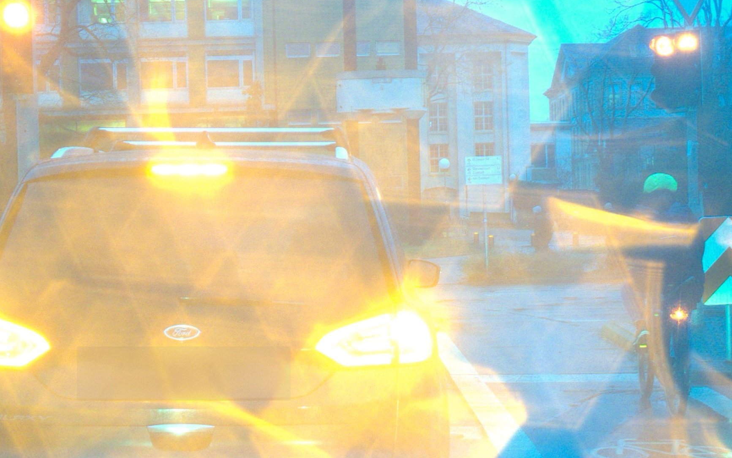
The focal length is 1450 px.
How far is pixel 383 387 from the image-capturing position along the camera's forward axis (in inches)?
187

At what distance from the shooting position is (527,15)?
1576cm

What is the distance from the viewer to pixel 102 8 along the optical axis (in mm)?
12738

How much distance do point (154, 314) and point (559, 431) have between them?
825 centimetres

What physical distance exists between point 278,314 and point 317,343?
0.17 metres

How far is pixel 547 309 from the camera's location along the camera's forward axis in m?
12.7

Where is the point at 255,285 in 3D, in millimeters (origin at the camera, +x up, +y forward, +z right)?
(-185, 4773, -364)

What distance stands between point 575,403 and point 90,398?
846 cm

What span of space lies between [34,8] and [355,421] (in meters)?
8.73

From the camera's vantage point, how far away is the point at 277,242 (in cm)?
479

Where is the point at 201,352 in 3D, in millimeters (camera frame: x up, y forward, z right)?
(-397, 4712, -536)

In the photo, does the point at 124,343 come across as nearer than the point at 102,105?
Yes

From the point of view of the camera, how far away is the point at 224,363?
472 cm

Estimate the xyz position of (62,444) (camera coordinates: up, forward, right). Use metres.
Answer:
(-0.68, 4.63, -0.97)

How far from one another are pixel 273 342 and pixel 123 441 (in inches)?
22.6

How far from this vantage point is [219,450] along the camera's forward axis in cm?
472

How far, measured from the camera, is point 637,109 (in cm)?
1258

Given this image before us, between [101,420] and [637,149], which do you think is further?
[637,149]

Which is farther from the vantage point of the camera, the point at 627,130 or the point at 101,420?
the point at 627,130

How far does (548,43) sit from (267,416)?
11.5m

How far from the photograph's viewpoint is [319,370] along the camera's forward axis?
15.6 ft
